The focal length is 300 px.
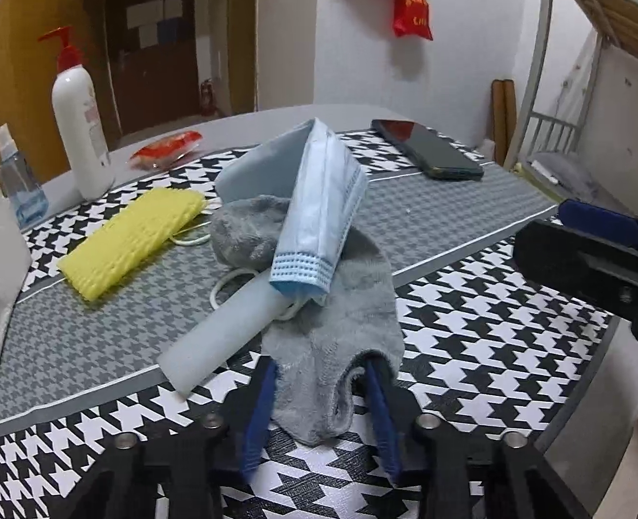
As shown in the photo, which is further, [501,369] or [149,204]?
[149,204]

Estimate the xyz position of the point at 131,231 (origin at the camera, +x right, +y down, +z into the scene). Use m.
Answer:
(-0.129, -0.022, 0.177)

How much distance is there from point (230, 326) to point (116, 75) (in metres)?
3.843

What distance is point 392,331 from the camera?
5.30 inches

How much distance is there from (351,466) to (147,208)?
21.2 cm

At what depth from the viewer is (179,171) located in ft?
0.907

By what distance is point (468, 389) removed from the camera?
120 millimetres

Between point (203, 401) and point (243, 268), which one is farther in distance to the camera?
point (243, 268)

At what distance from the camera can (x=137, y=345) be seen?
13.2 centimetres

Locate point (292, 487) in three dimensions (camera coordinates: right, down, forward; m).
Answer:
(-0.010, 0.085, 0.089)

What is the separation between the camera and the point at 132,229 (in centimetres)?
17.9

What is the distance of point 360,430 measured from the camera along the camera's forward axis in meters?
0.107

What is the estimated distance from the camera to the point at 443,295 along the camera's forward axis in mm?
165

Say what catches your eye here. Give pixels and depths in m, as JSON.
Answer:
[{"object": "grey sock", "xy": [341, 318], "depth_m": 0.136}, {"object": "blue face mask", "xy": [317, 221], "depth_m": 0.124}, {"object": "white tube", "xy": [220, 338], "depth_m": 0.125}, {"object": "yellow sponge", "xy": [132, 241], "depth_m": 0.170}]

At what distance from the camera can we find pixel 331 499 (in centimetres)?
8.6

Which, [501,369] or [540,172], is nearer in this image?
[501,369]

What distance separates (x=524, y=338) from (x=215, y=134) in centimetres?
40.0

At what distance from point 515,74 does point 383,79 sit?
127.0cm
